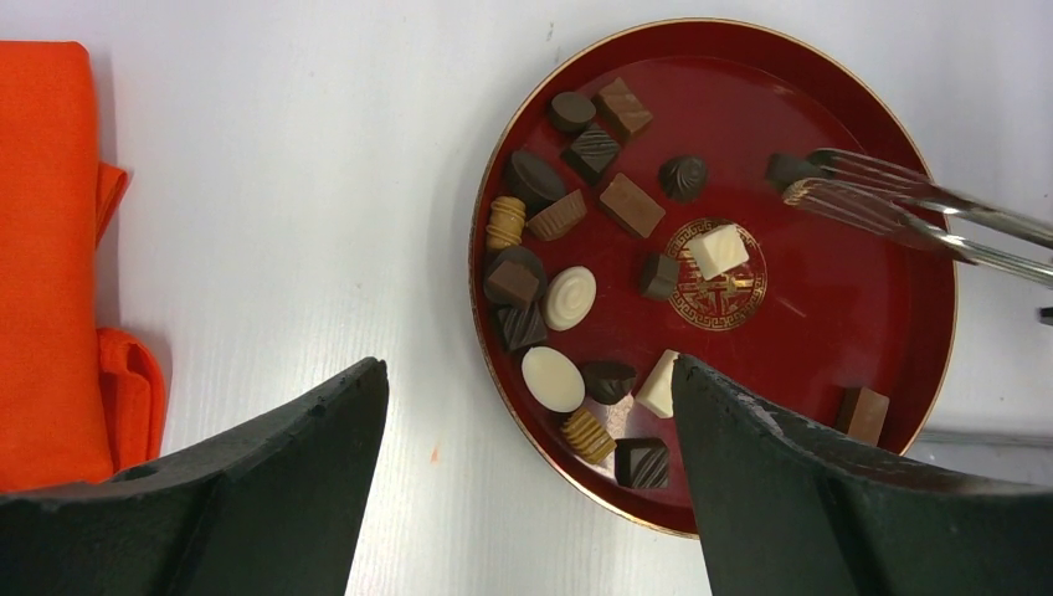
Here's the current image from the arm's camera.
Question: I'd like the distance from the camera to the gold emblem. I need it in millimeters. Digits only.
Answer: 327

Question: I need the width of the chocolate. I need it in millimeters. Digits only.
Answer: 29

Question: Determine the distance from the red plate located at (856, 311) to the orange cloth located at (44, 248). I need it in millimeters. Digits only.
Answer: 451

